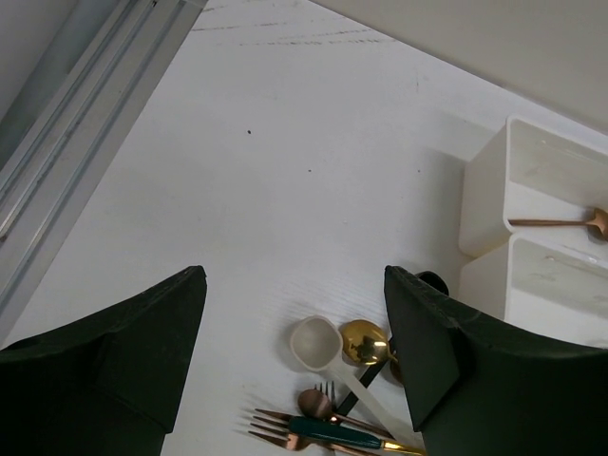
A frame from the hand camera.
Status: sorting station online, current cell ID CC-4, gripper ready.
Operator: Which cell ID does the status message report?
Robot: The reported cell ID is CC-4.
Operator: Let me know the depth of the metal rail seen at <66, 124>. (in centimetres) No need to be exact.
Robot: Maybe 39 centimeters.
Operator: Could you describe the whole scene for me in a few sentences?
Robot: A white tabletop is seen from above, with a metal rail along the left and open white bins on the right, one of them holding a copper-coloured utensil. Near the bottom, spoons and forks in white, gold, copper and dark colours lie in a jumble. Two black gripper fingers reach in from the lower edge.
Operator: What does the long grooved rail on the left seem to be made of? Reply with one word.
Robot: Metal
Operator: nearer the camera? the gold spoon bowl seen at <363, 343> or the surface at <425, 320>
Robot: It looks like the surface at <425, 320> is nearer.
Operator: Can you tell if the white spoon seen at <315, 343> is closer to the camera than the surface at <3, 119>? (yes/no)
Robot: yes
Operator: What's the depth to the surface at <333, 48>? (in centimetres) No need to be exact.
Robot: Looks like 49 centimeters.
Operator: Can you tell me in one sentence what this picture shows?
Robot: It shows a gripper's two black fingers above a white surface with a pile of mixed cutlery and white bins at the right.
